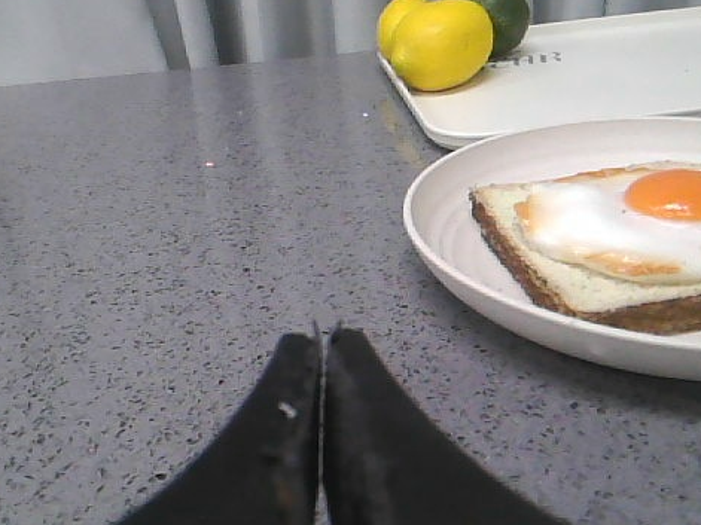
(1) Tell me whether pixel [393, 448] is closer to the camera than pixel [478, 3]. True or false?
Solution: true
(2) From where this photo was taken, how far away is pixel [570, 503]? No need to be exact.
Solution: Depth: 197 millimetres.
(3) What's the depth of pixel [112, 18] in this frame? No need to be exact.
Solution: Close to 653 millimetres.
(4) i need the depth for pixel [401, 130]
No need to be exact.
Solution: About 469 millimetres from the camera.
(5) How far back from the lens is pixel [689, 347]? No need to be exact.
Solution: 203 millimetres or so.
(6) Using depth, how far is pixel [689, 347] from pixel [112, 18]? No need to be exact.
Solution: My estimate is 600 millimetres.
